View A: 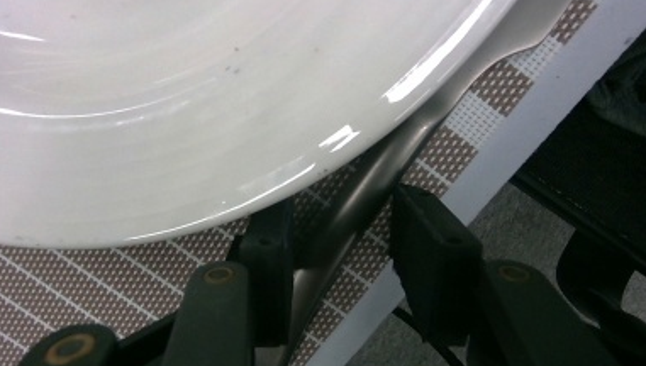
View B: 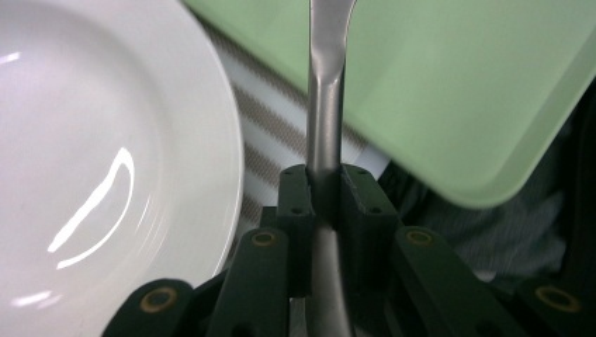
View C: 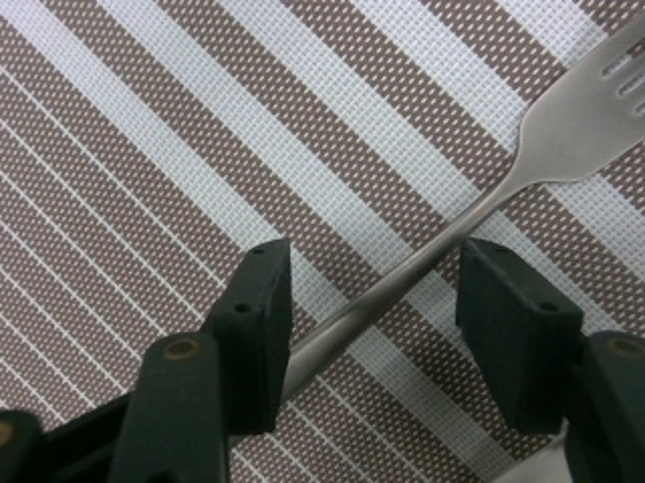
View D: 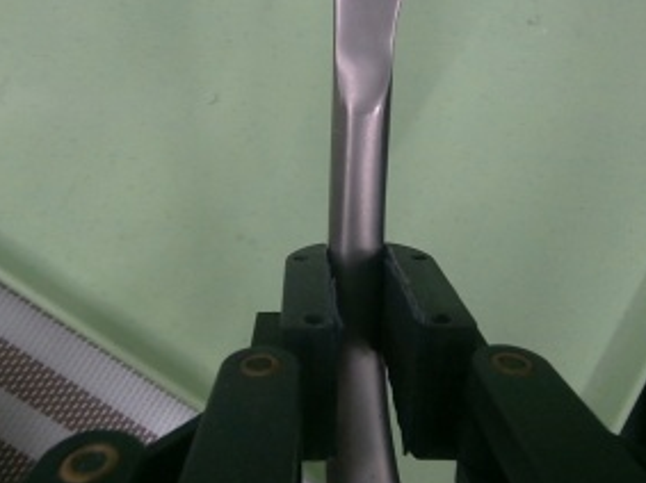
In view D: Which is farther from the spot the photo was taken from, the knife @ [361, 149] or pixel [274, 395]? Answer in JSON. {"result": "knife @ [361, 149]"}
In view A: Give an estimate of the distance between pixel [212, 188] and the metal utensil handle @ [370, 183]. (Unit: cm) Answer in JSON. {"result_cm": 4.0}
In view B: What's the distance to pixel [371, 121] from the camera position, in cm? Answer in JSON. {"result_cm": 17.0}
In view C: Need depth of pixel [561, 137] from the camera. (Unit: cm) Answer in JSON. {"result_cm": 10.4}
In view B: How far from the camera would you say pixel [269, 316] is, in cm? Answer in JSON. {"result_cm": 4.7}
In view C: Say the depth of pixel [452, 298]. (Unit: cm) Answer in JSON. {"result_cm": 11.7}
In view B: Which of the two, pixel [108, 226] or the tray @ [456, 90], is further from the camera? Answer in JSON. {"result": "tray @ [456, 90]"}
